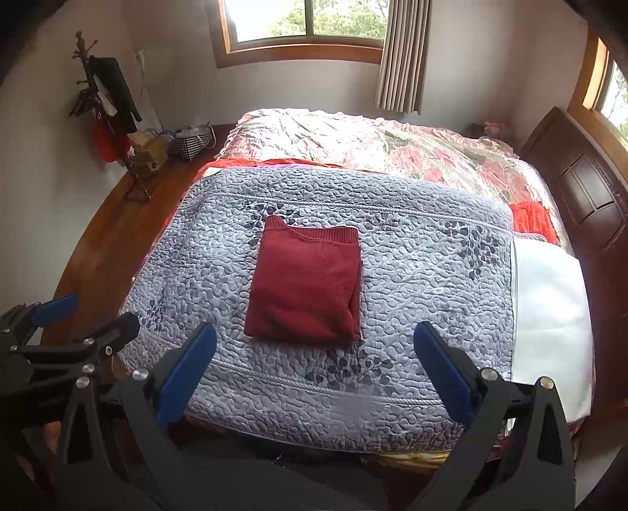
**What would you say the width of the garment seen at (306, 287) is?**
0.244 m

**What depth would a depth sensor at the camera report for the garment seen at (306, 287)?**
Roughly 0.510 m.

